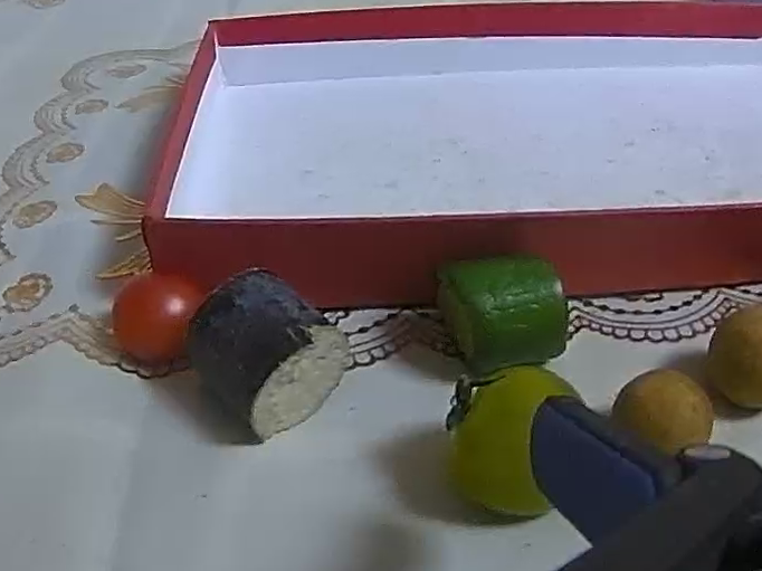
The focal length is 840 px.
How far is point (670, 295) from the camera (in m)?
0.244
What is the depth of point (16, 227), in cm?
31.2
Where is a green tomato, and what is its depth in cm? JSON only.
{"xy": [494, 444], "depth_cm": 17.1}
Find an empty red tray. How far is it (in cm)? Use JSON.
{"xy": [561, 243], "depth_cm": 23.4}
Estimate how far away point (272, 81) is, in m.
0.408
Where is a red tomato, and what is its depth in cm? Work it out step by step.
Position in the image: (155, 312)
Endpoints: (136, 365), (165, 275)
Size in the image = sqrt((165 - 136)^2 + (365 - 275)^2) = 95 px
True size ≈ 2.8 cm
Depth = focal length * true size / size in the image = 840 * 2.8 / 95 = 24.8 cm
